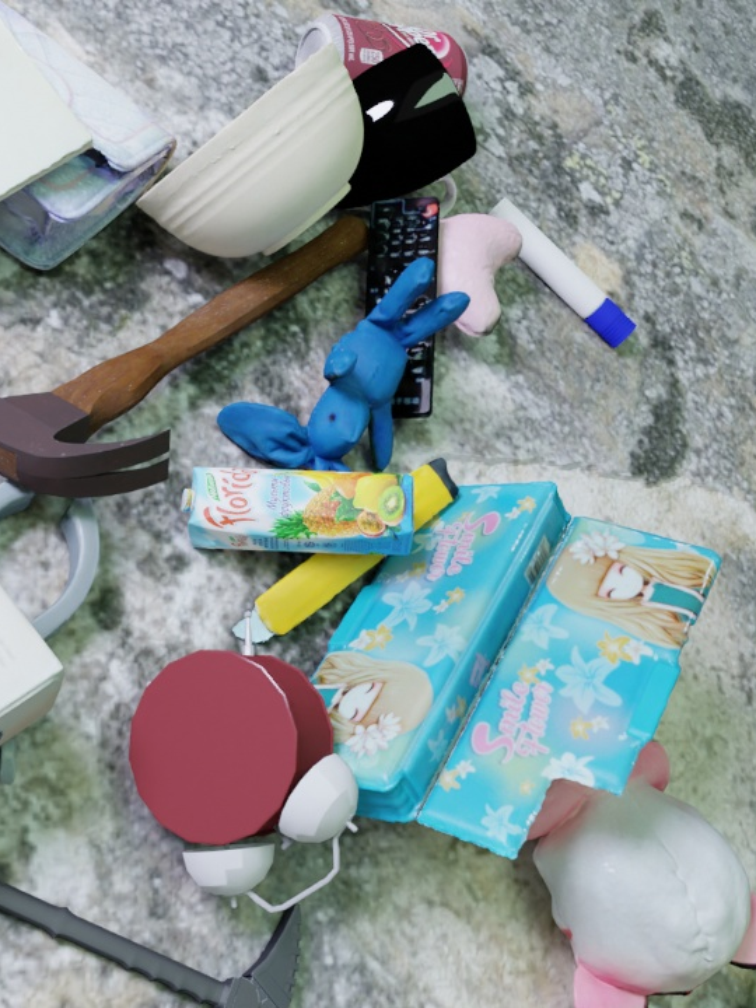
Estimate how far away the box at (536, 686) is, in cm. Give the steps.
Endpoints: (555, 487), (420, 824)
Physical span ≈ 19.3 cm
Apparent span = √((555 − 420)² + (824 − 487)²) = 363 px
Focal length ≈ 1280 px
Distance from the camera = focal length × physical span ÷ apparent span = 1280 × 19.3 ÷ 363 = 68.1 cm
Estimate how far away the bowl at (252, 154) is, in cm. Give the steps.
Endpoints: (168, 232), (352, 80)
Physical span ≈ 14.4 cm
Apparent span = √((352 − 168)² + (232 − 80)²) = 239 px
Distance from the camera = focal length × physical span ÷ apparent span = 1280 × 14.4 ÷ 239 = 77.1 cm
